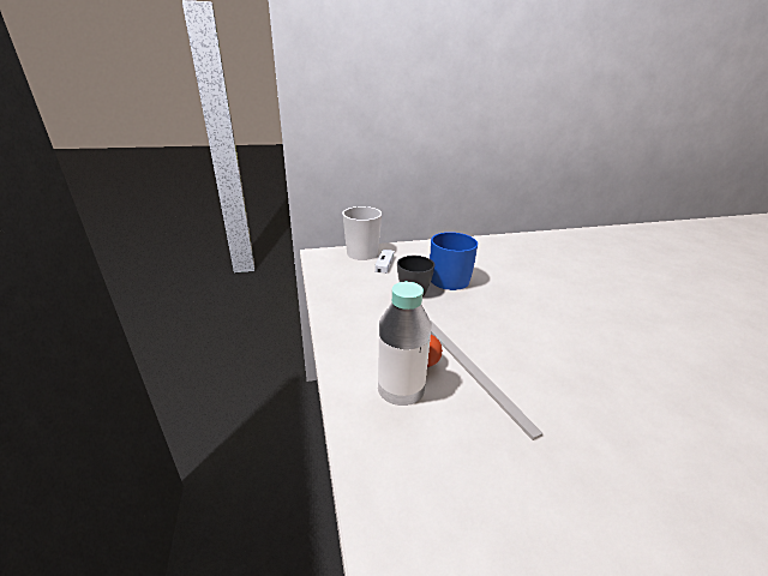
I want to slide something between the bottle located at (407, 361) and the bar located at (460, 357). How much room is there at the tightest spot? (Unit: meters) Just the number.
0.057

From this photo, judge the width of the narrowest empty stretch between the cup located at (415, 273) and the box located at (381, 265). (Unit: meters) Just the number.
0.047

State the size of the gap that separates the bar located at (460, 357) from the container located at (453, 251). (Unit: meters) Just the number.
0.080

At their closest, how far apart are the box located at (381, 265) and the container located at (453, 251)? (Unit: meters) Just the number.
0.071

